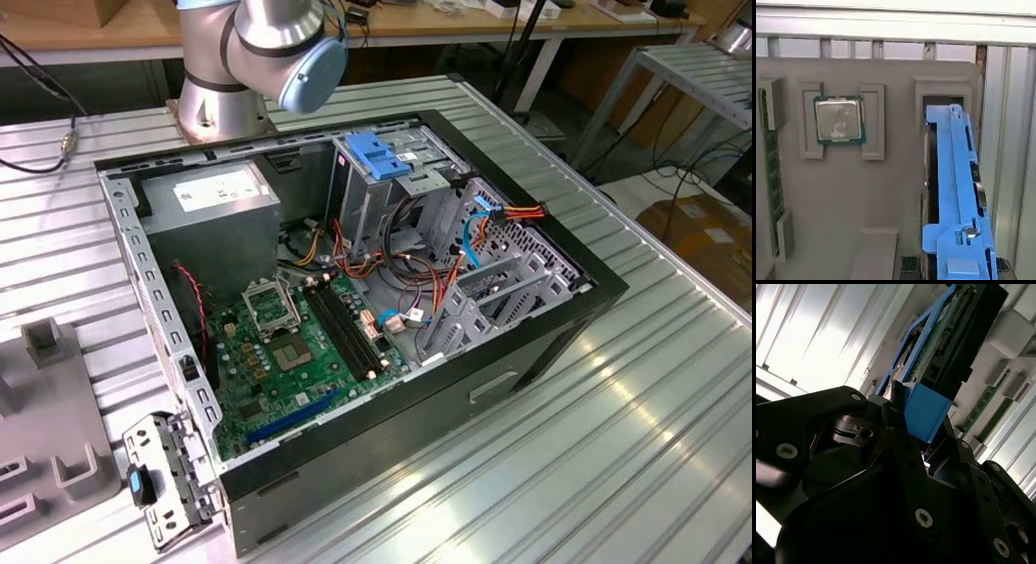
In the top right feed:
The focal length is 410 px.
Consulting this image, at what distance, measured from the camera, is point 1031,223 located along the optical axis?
0.347 metres

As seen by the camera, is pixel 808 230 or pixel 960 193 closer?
pixel 960 193

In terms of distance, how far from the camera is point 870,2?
29.7 cm

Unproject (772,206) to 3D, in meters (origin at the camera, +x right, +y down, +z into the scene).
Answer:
(-0.095, 0.052, 0.327)

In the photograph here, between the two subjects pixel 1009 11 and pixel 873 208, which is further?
pixel 873 208

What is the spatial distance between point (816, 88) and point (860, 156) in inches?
2.52

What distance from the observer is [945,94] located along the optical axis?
0.295 metres

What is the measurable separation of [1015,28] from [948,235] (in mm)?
211

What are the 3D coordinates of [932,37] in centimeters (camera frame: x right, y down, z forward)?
(2.8, -7.8, 30.2)

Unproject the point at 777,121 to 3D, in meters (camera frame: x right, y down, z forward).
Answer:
(-0.087, -0.014, 0.307)

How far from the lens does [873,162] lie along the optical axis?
1.077 ft

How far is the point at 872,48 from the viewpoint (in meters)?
0.309

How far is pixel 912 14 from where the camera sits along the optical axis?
29.9 cm

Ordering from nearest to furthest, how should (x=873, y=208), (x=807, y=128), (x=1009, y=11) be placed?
(x=1009, y=11) < (x=807, y=128) < (x=873, y=208)

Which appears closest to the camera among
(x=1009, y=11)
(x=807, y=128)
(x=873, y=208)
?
(x=1009, y=11)

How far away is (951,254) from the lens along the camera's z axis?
12.6cm

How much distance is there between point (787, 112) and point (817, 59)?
0.152 ft

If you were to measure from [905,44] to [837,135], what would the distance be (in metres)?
0.086

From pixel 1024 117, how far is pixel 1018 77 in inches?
1.31

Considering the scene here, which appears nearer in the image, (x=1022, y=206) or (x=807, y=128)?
(x=807, y=128)

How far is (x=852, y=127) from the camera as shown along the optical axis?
1.013 feet

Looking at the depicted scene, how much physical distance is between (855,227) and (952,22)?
18.6cm

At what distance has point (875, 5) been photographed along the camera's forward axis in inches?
11.71
